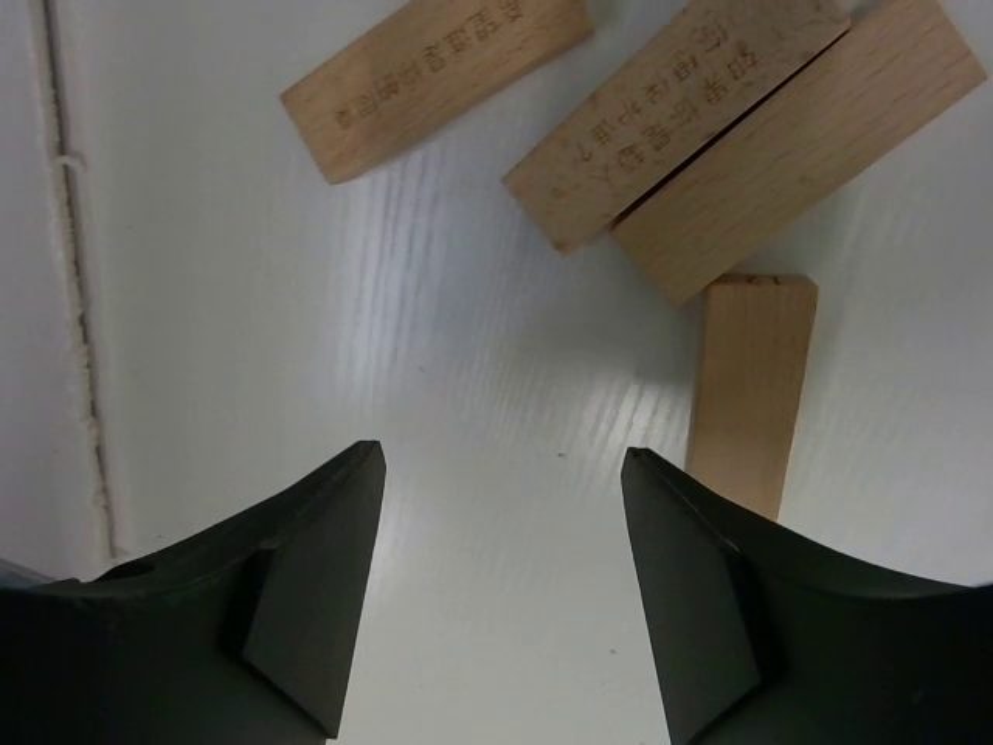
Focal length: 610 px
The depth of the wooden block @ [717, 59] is 12.4 cm.
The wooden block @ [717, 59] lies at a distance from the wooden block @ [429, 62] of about 6.3 cm.
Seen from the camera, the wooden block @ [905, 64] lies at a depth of 11.7 cm.
